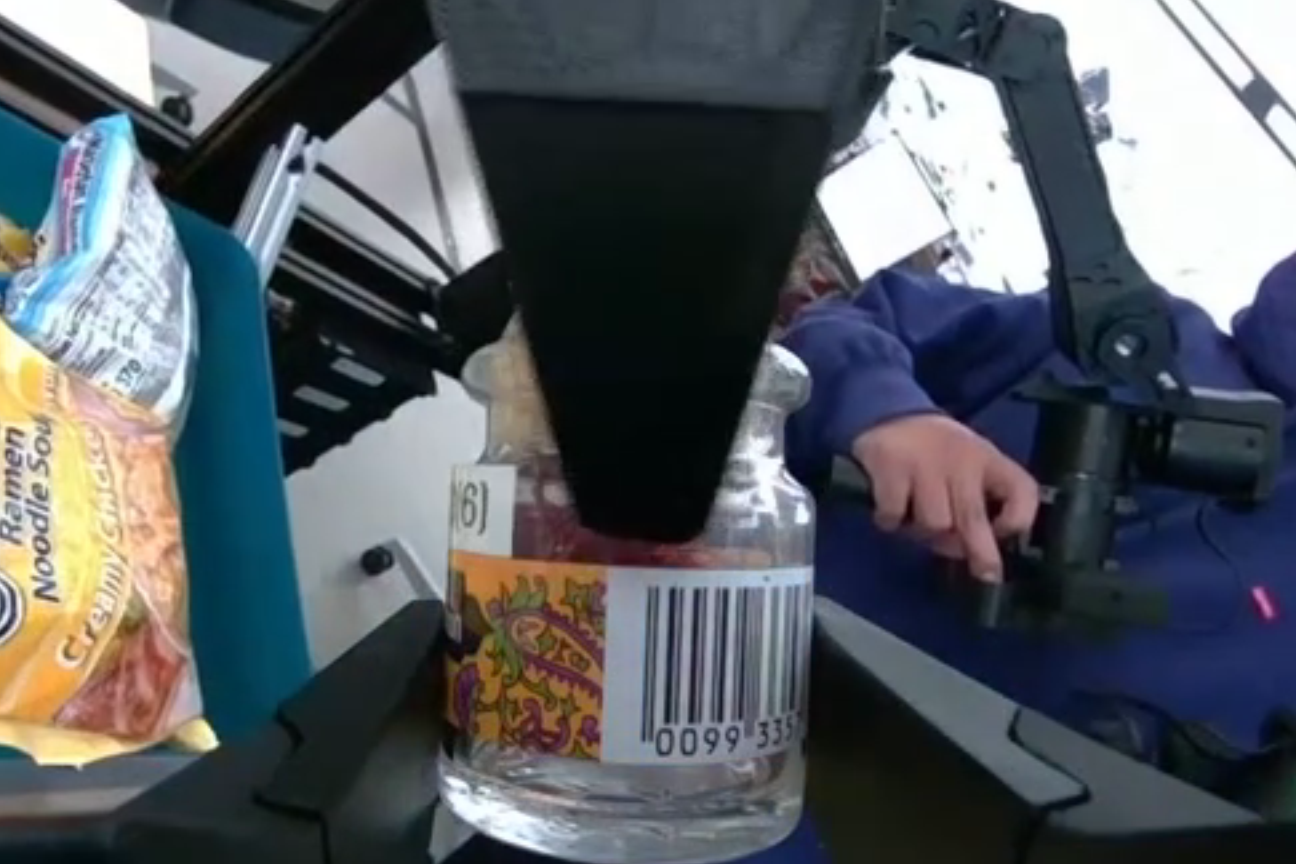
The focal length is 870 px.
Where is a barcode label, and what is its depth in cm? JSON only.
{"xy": [628, 692], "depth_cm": 7.8}
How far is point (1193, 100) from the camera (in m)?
3.01
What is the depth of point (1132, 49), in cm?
316.5
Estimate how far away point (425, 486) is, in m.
2.12
